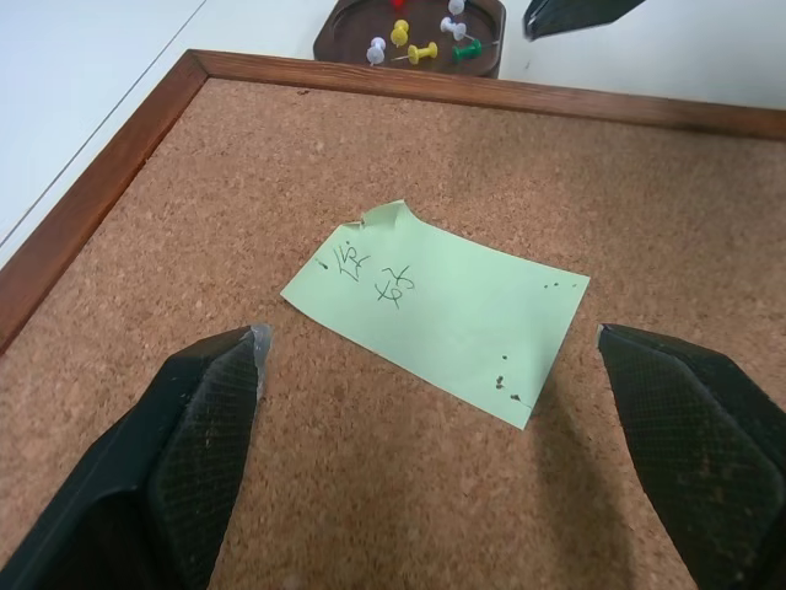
In a camera coordinate system whose z axis points into the scene, would the yellow pushpin sit at a higher z than the green note?
[1] no
[2] yes
[2]

If two balls were rolled at equal speed straight from the camera, one to the yellow pushpin and one to the green note, which object would be hit first, the green note or the yellow pushpin?
[1] the green note
[2] the yellow pushpin
[1]

